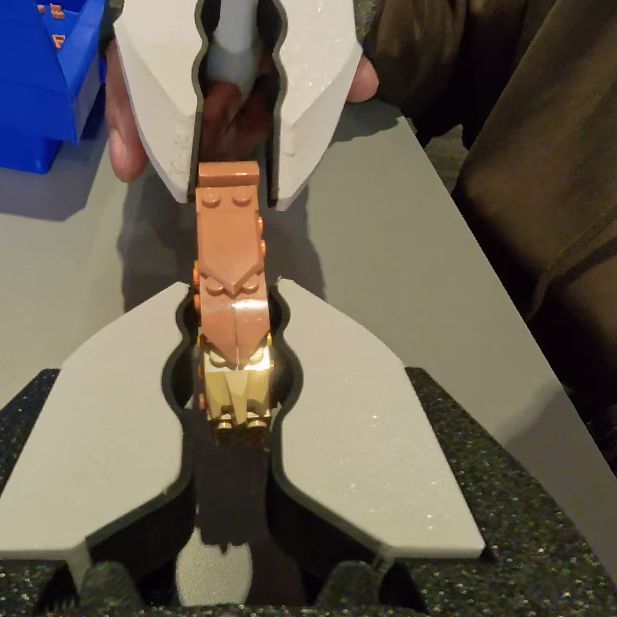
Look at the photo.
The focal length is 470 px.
Depth of pixel (201, 497) from the viewer?
15.9 cm
Estimate how far from the lens pixel (172, 63) is.
12.8 cm
I want to know how far pixel (176, 92) is from the camera.
12.5 cm
For this image, determine the depth of pixel (394, 4).
30.6 cm
Measured from the camera, is pixel (304, 575) farther than pixel (509, 18)?
no
What's the distance from my viewpoint to pixel (406, 491)?
7.3 cm
